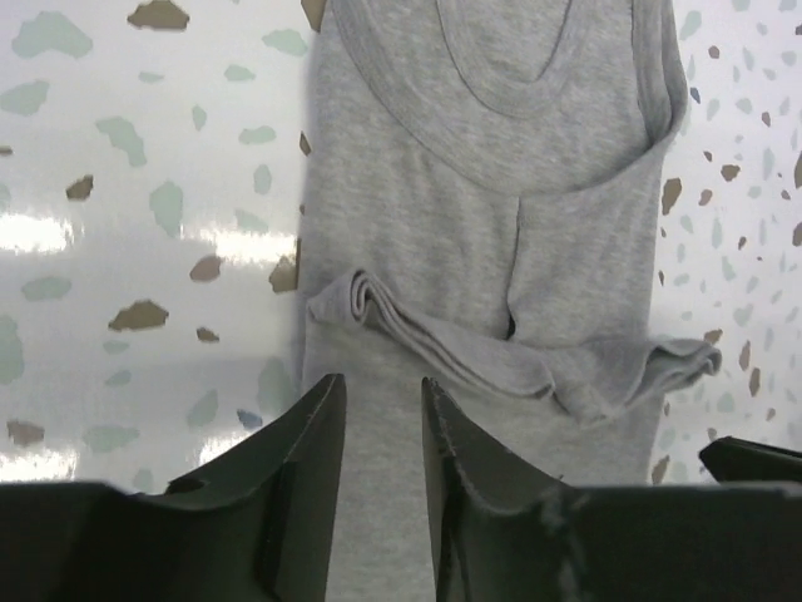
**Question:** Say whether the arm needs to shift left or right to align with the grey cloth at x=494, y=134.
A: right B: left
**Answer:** A

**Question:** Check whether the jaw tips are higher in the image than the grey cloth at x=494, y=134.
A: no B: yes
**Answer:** A

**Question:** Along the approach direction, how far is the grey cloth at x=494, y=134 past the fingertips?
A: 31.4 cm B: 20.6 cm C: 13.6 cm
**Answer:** C

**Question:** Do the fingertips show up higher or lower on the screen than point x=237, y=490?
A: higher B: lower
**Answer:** A

